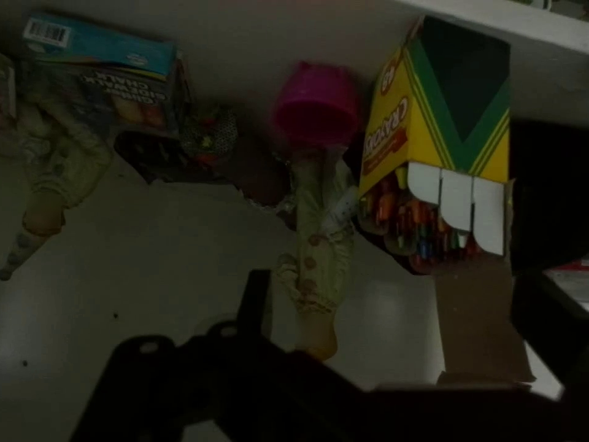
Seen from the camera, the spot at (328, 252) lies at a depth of 0.366 metres.
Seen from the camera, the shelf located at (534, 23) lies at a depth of 0.241 metres.
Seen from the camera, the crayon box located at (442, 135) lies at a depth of 0.220 metres.
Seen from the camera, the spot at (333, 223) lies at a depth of 0.360 metres.
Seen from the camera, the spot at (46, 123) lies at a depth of 0.381 metres.
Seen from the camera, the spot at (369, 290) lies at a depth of 0.603 metres.
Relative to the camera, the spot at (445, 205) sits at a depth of 0.217 metres.
